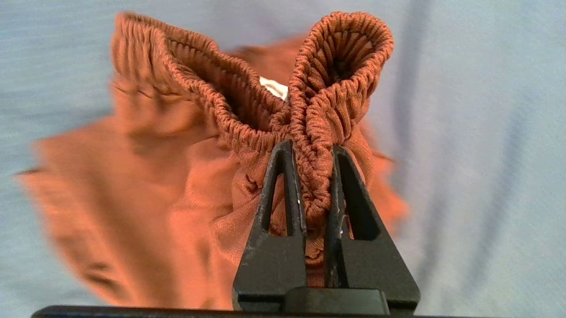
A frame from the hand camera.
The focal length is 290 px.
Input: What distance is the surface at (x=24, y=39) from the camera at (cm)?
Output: About 23.9 centimeters from the camera.
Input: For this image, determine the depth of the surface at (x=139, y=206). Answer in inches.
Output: 9.0 inches or so.
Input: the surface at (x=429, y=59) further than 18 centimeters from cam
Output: yes
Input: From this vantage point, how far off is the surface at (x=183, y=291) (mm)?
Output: Its depth is about 228 millimeters.
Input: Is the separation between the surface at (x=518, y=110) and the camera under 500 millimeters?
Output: yes
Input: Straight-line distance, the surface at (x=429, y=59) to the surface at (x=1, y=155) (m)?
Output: Straight line: 0.394 meters.
